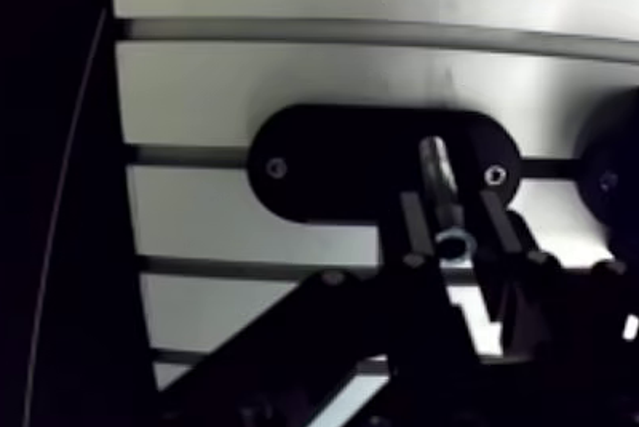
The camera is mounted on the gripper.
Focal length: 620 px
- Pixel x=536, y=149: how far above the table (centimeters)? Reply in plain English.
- It's 0.0 centimeters up.
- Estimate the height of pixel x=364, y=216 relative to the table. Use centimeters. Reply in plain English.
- Its height is 1.7 centimeters.
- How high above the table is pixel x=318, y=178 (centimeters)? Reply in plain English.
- Its height is 1.5 centimeters.
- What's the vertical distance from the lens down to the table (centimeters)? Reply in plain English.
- It's 22.3 centimeters up.
